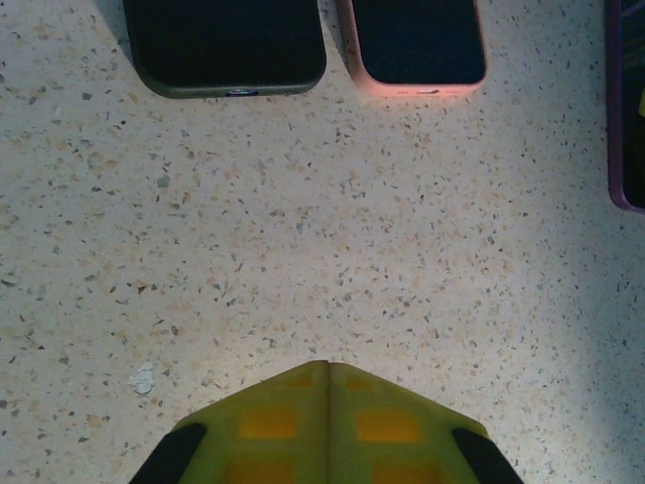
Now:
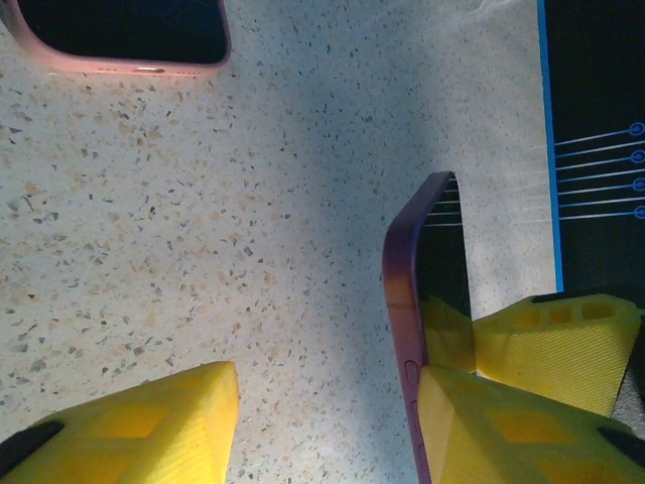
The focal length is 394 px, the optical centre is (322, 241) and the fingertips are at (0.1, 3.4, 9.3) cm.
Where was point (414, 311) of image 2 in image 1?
out of view
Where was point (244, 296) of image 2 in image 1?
[485, 278]
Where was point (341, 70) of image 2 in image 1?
[580, 82]
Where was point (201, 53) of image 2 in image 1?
[464, 76]
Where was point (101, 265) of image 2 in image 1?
[387, 234]
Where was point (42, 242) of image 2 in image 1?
[356, 212]
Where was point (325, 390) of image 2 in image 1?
[554, 386]
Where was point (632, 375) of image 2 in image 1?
out of view
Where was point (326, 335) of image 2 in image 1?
[557, 332]
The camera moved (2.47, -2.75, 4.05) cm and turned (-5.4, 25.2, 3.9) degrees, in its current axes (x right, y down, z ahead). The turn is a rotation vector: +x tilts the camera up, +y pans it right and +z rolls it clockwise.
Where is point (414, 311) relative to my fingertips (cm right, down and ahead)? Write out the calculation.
Same point in image 1: out of view, so can't triangulate
Depth ≈ 9.2 cm
Right of the camera = (x - centre x) * depth / focal length = (414 - 322) * 9.2 / 394 = 2.1 cm
Down from the camera = (y - centre y) * depth / focal length = (311 - 241) * 9.2 / 394 = 1.6 cm
From the fingertips = (right, down, depth) - fingertips = (2.1, 1.6, 9.2) - (0.1, 3.4, 9.3) = (2.0, -1.8, -0.1) cm
Would closing now pinch that exact spot? maybe
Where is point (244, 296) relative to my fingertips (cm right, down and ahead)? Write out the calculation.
Same point in image 1: (485, 278)
Lens distortion: small
Without the rotation = (485, 278) rotated by (5.4, -25.2, -3.9) degrees = (304, 234)
Shift in y = 234 - 296 = -62 px
Pixels from centre = 234 - 241 = -7 px
Depth = (focal length * move down - pixels from centre * move ahead) / shift = (394 * (-2.75) - (-7) * 4.05) / (-62) = (-1083.5 - (-28.35)) / (-62) = -1055.15 / (-62) = 17.0 cm
Right of the camera = (x - centre x) * depth / focal length = (244 - 322) * 17.0 / 394 = -3.4 cm
Down from the camera = (y - centre y) * depth / focal length = (296 - 241) * 17.0 / 394 = 2.4 cm
From the fingertips = (right, down, depth) - fingertips = (-3.4, 2.4, 17.0) - (0.1, 3.4, 9.3) = (-3.5, -1.0, 7.7) cm
Would closing now pinch that exact spot? no
